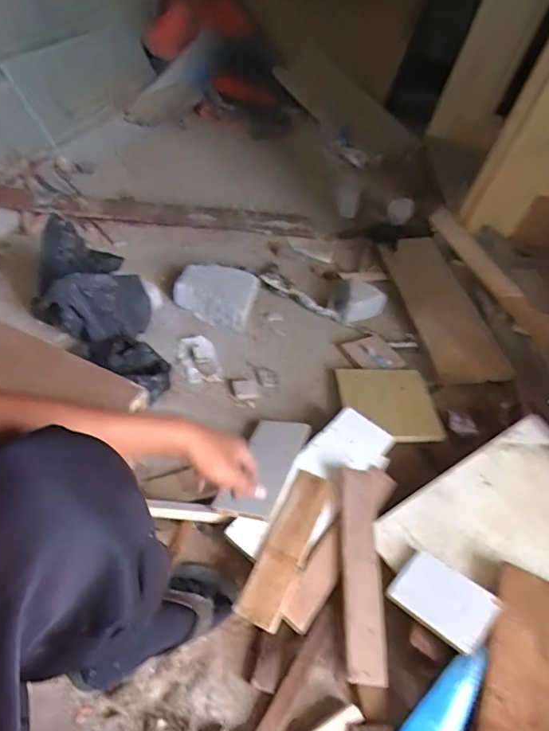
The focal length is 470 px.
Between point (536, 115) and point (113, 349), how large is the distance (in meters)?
1.490

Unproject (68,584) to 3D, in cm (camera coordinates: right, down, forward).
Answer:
(-11.9, 12.7, 25.1)

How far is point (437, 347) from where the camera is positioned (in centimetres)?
132.4

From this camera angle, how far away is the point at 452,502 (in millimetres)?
865

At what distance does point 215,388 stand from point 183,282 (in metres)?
0.316

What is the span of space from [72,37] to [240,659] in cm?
277.8

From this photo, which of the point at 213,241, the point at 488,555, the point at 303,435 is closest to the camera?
the point at 488,555

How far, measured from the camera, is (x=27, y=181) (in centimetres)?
156.4

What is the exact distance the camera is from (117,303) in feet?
3.267

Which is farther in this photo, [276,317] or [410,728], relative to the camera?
[276,317]

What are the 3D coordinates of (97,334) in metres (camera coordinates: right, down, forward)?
(-0.398, -0.068, 1.025)

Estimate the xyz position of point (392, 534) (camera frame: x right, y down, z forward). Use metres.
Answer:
(0.203, 0.297, 0.814)

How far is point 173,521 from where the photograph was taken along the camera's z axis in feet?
2.532

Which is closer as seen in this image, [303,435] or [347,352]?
[303,435]

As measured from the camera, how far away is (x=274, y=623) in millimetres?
668

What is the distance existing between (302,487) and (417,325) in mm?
705

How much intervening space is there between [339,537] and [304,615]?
145 millimetres

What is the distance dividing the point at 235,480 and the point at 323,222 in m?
1.380

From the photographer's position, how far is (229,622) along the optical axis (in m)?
0.712

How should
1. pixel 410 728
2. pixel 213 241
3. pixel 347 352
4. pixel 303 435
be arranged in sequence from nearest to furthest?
1. pixel 410 728
2. pixel 303 435
3. pixel 347 352
4. pixel 213 241

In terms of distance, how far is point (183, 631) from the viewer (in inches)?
25.28

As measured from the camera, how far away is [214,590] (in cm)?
71.7
